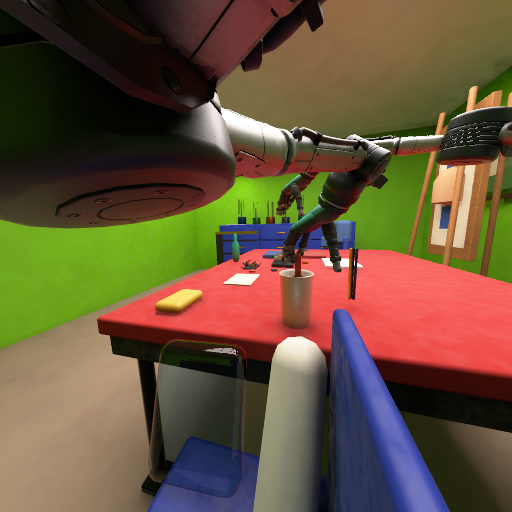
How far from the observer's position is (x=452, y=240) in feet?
4.88

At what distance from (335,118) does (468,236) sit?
8.145ft

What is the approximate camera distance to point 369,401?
163mm

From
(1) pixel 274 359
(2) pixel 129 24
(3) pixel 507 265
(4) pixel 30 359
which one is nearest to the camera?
(2) pixel 129 24

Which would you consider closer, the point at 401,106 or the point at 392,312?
the point at 392,312

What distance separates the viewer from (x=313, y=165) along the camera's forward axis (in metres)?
0.21

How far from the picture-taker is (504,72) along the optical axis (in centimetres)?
206.2

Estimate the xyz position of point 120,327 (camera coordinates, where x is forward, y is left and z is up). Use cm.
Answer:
(56.7, 41.8, -22.0)

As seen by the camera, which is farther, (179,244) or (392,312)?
(179,244)

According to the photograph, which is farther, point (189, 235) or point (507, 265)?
point (189, 235)

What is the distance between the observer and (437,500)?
0.338 ft

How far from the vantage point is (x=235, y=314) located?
0.59m

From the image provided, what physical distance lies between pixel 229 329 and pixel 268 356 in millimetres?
124

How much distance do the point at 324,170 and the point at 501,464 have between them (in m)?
1.50

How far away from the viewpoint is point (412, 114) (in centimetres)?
283.3

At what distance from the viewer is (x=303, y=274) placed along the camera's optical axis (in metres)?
0.54

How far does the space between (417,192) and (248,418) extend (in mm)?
4334

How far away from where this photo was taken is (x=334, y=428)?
0.30 meters

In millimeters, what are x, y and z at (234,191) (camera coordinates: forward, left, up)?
(4245, 496, 1489)

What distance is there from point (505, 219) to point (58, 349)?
4708mm

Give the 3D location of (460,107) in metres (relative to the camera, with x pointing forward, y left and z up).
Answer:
(2.647, -2.944, 2.137)

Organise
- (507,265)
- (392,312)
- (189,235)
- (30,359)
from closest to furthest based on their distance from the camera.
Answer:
(392,312), (30,359), (507,265), (189,235)

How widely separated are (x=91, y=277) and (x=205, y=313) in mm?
2654
